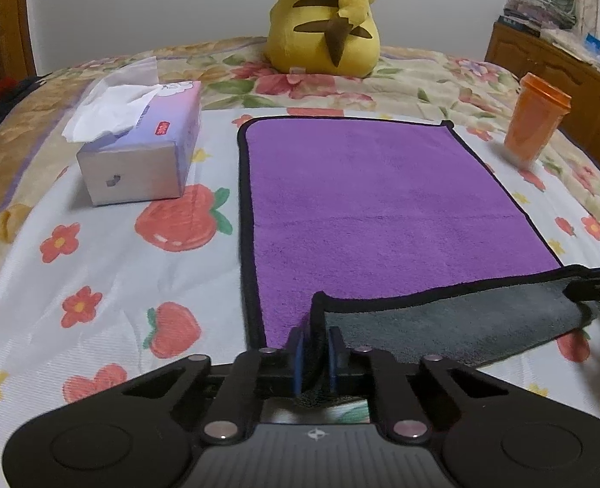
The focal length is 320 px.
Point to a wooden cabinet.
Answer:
(595, 92)

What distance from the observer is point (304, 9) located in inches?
19.09

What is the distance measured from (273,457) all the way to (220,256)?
17.5 cm

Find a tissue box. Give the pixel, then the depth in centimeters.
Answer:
(143, 152), 21.8 centimeters

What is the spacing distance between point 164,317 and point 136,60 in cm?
73.8

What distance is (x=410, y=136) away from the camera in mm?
368

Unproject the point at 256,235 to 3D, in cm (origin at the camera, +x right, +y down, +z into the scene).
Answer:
(-3.1, -0.6, 22.6)

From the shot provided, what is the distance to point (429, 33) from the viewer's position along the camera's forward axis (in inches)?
53.82

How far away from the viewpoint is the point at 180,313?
0.181 m

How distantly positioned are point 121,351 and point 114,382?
0.065 feet

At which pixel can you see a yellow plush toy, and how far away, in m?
(328, 19), 0.478 m

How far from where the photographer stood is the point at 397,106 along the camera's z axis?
1.627ft

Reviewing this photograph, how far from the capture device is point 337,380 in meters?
0.093

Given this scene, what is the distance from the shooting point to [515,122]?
1.158ft

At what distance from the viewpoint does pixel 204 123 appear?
14.05 inches

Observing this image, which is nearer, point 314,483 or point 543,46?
point 314,483

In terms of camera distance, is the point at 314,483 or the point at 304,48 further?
the point at 304,48

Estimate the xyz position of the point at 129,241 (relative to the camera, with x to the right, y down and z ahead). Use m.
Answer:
(-0.129, -0.004, 0.218)

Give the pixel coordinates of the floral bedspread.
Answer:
[24, 139]

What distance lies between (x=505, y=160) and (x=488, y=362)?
1.112ft

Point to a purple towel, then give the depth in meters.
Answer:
(358, 196), 0.269 meters

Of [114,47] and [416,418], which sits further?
[114,47]
